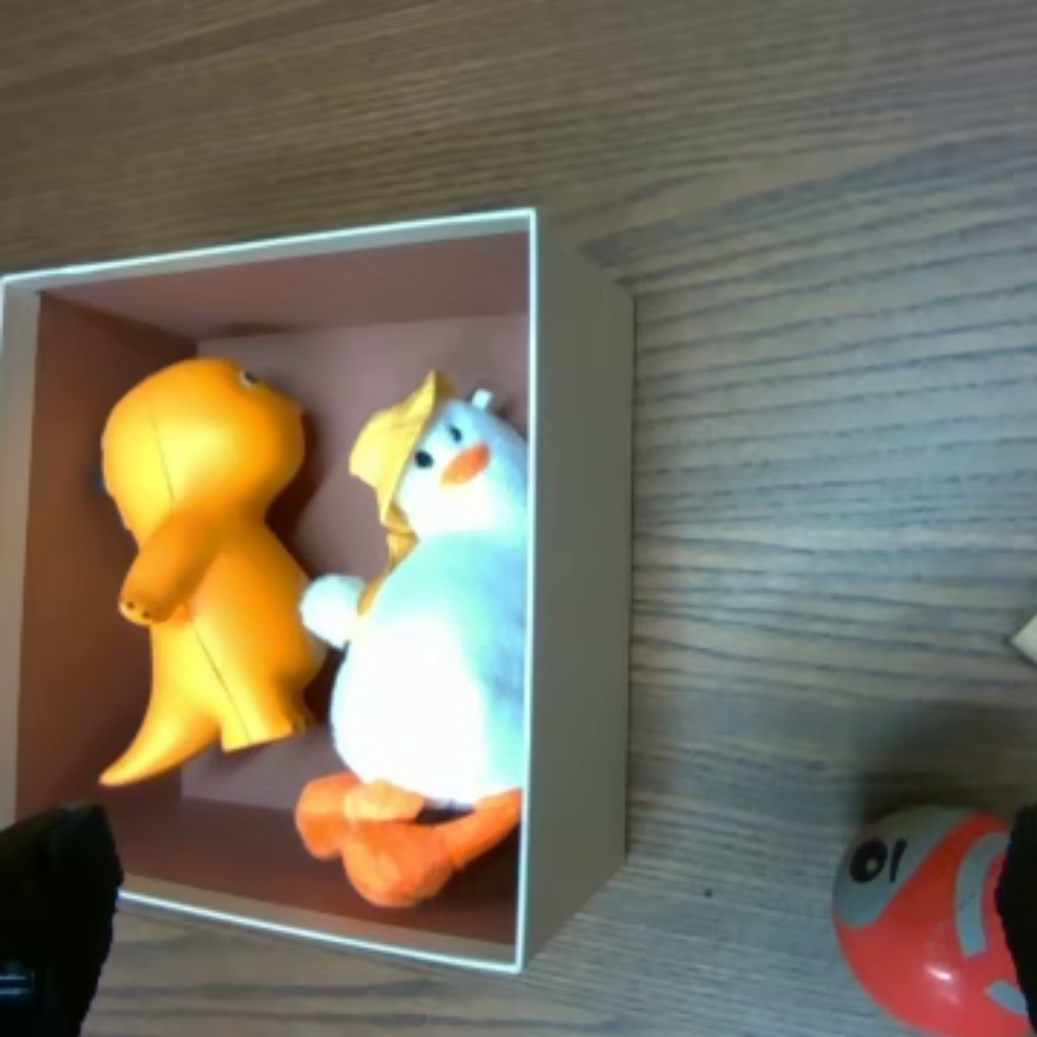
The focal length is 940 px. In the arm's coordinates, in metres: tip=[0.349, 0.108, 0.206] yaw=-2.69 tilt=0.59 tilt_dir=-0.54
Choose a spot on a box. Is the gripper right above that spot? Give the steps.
Box: pixel (344, 312)
Going straight down, the gripper lands at: (779, 660)
Error right in the image: about -0.151 m
Error up in the image: about 0.121 m
Image right, in the arm's axes = (cos(yaw), sin(yaw)) = (cos(-2.69), sin(-2.69)) = (-0.900, -0.436)
Image up, in the arm's axes = (-sin(yaw), cos(yaw)) = (0.436, -0.900)
Move = error right * image right + error up * image up = -0.151 * (-0.900, -0.436) + 0.121 * (0.436, -0.900) = (0.189, -0.043) m
Target = tip + move = (0.349, 0.108) + (0.189, -0.043) = (0.538, 0.065) m
Length of the move = sqrt(0.189^2 + (-0.043)^2) = 0.194 m
Lined up (within 0.02 m)? 0.194 >= 0.02, so no
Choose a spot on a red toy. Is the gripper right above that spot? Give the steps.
Red toy: pixel (920, 868)
Going straight down, the gripper lands at: (779, 660)
Error right in the image: about 0.039 m
Error up in the image: about -0.045 m
Image right, in the arm's axes = (cos(yaw), sin(yaw)) = (cos(-2.69), sin(-2.69)) = (-0.900, -0.436)
Image up, in the arm's axes = (-sin(yaw), cos(yaw)) = (0.436, -0.900)
Move = error right * image right + error up * image up = 0.039 * (-0.900, -0.436) + (-0.045) * (0.436, -0.900) = (-0.055, 0.023) m
Target = tip + move = (0.349, 0.108) + (-0.055, 0.023) = (0.294, 0.131) m
Length of the move = sqrt((-0.055)^2 + 0.023^2) = 0.060 m
Lined up (within 0.02 m)? 0.060 >= 0.02, so no
